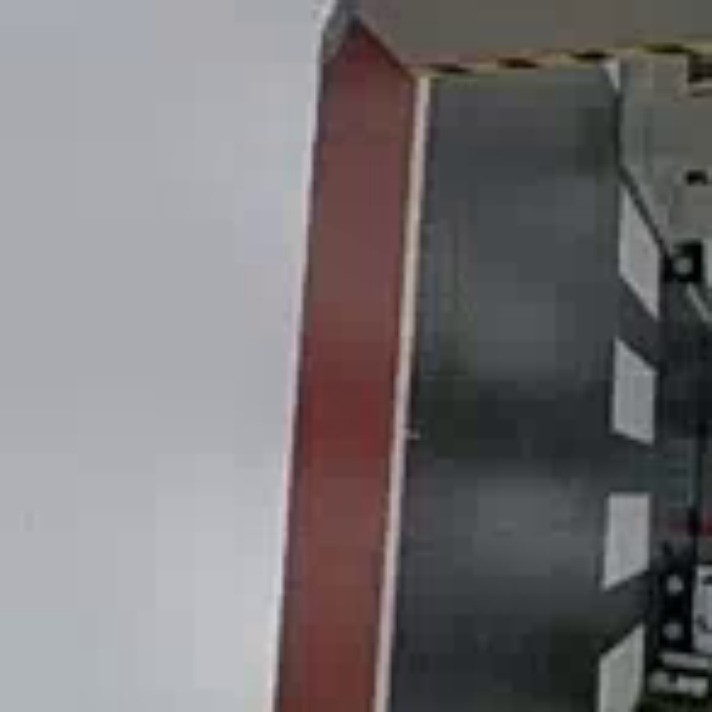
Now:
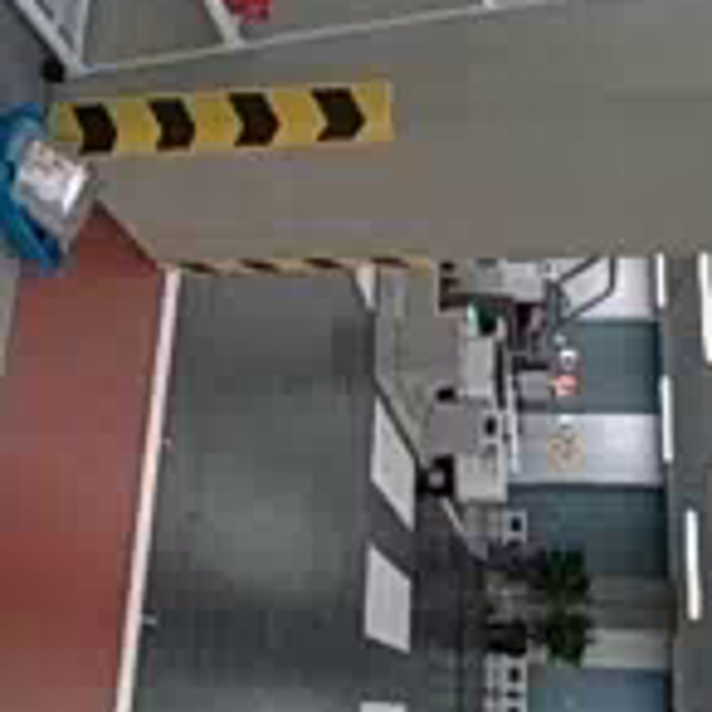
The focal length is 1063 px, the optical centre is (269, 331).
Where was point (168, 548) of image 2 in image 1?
[427, 352]
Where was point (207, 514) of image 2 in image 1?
[461, 315]
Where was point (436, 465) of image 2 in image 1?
[683, 251]
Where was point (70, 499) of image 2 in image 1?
[336, 321]
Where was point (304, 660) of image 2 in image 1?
[551, 452]
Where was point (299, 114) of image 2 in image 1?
out of view
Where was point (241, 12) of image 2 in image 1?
out of view
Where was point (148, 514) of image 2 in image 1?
[408, 329]
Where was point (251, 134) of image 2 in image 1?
out of view
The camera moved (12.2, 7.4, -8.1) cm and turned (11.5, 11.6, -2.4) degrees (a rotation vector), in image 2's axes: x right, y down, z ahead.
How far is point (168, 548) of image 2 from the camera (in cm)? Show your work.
Match in image 1: (427, 352)
Lens distortion: small
Without the rotation = (427, 352) rotated by (-11.5, -11.6, 2.4) degrees = (206, 571)
Shift in x = 206 − 168 = 38 px
Pixels from centre = 206 − 269 = -63 px
Depth = (focal length × move right − pixels from centre × move ahead) / shift = (1063 × 12.2 − (-63) × (-8.1)) / 38 = (12968.6 − 510.3) / 38 = 12458.3 / 38 = 327.8 cm
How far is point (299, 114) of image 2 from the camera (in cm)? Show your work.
Match in image 1: out of view, so can't triangulate
Depth by eye ≈ 227.2 cm
